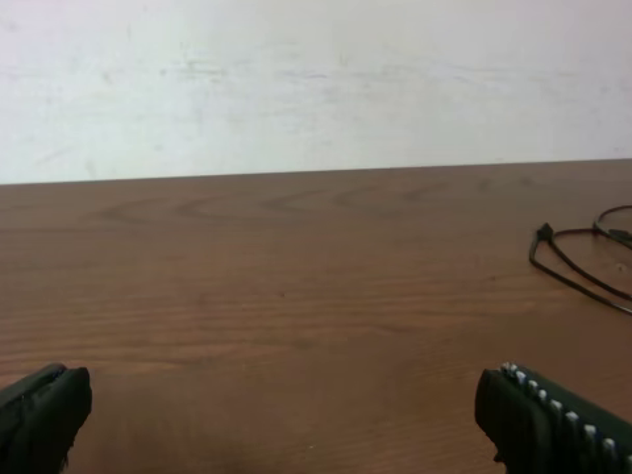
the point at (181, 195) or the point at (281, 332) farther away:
The point at (181, 195)
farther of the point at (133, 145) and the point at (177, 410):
The point at (133, 145)
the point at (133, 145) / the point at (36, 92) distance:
121 mm
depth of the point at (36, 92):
474 mm
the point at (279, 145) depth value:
603 mm
